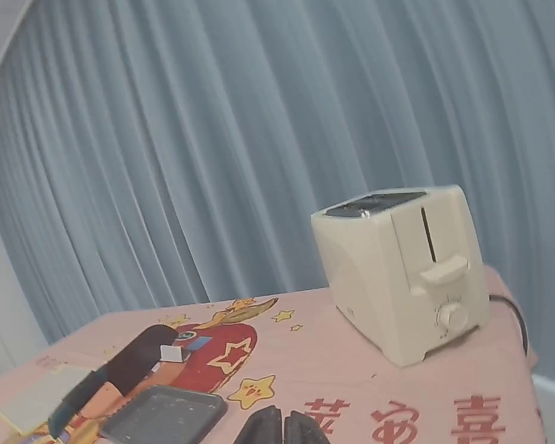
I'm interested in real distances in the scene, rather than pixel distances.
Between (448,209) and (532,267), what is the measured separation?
87.4cm

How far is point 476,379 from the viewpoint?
228mm

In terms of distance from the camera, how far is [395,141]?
943 millimetres

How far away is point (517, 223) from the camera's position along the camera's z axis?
823 millimetres

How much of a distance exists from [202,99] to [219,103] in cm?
8.6

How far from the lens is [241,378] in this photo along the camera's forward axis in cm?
36.6

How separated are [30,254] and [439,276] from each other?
321.9cm

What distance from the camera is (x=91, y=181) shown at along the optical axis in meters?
1.621

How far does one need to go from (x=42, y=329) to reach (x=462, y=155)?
4045mm

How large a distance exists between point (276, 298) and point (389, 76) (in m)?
0.744

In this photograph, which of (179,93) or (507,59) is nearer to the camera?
(507,59)

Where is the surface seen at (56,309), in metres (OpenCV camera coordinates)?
(-2.025, 0.758, 2.393)

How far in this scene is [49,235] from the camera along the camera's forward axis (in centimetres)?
206.5

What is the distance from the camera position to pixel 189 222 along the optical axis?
1.315 metres

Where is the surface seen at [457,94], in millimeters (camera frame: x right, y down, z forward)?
(543, -400, 830)

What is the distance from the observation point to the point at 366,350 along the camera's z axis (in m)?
0.340

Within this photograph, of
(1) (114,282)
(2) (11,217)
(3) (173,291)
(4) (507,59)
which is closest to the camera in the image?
(4) (507,59)

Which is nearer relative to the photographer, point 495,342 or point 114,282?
point 495,342

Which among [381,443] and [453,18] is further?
[453,18]

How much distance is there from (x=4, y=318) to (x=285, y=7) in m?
3.905

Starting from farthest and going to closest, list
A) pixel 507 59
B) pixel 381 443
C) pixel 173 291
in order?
pixel 173 291 > pixel 507 59 > pixel 381 443

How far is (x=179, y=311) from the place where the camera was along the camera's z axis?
75.3 cm

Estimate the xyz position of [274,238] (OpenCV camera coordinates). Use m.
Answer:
(-0.011, 0.061, 1.176)
